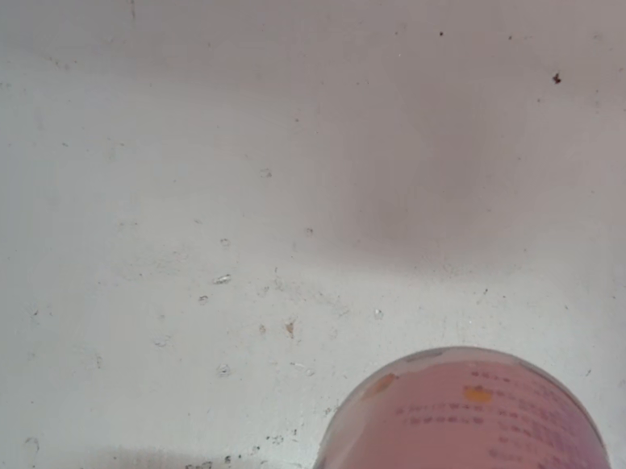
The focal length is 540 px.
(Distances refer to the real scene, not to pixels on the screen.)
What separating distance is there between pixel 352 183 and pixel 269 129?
1.60 inches

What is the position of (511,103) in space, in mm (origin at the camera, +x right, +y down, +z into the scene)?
(88, -54, 232)

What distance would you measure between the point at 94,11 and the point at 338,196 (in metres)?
0.118

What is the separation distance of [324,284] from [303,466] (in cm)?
8.1

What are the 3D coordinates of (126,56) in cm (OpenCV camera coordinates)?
(-7.2, -6.7, 25.8)

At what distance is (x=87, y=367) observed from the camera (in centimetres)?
26.6

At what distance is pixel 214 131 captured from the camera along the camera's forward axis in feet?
0.832

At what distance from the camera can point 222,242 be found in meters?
0.255

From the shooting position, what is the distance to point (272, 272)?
25.2 cm

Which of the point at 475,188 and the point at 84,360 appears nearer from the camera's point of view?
the point at 475,188

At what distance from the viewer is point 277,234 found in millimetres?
251

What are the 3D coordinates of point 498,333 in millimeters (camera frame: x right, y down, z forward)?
(85, 42, 235)

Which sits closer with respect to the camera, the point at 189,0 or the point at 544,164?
the point at 544,164

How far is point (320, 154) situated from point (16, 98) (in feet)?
0.406

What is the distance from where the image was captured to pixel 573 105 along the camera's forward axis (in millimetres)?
228

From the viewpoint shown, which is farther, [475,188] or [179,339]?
[179,339]

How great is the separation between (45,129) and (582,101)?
0.228 m

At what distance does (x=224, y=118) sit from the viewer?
253 mm

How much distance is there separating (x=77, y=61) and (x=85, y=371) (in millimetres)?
122

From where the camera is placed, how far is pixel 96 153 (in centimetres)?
26.2

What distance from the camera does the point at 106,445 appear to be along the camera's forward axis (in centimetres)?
26.6
